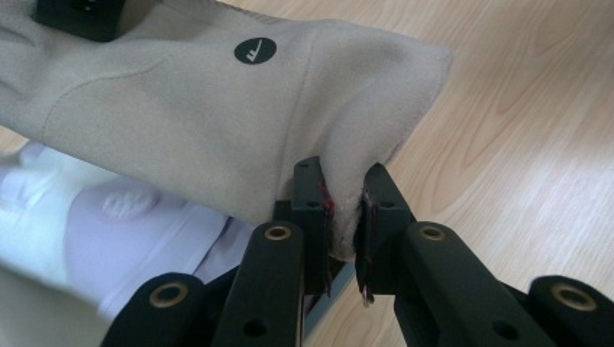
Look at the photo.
Between the spot at pixel 296,271 and the spot at pixel 446,101, the more distant from the lens is the spot at pixel 446,101.
Along the camera's viewing axis, the spot at pixel 196,143 is 13.0 centimetres out.
Measured from the camera, the closer of the spot at pixel 432,32 and the spot at pixel 235,190 is the spot at pixel 235,190.
The photo places the spot at pixel 435,28 at a depth of 26.2 centimetres.
In camera coordinates, the spot at pixel 222,200 has a depth of 11.5 centimetres.
A straight line from the spot at pixel 435,28 to the spot at pixel 296,271 would be 27.0 centimetres long.
As the crow flies, the spot at pixel 446,101 to the spot at pixel 432,32 is 6.8 centimetres.
